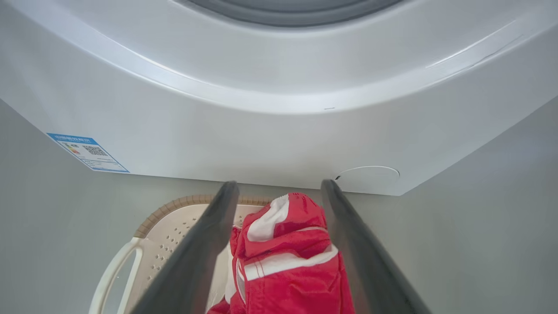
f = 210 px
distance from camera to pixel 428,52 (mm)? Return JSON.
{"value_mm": 185}

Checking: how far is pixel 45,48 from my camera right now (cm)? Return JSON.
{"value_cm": 17.5}

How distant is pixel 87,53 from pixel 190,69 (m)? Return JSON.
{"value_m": 0.089}

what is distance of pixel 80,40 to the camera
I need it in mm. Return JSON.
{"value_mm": 180}

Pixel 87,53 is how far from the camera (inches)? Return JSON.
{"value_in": 7.3}

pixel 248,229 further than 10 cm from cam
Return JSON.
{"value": true}

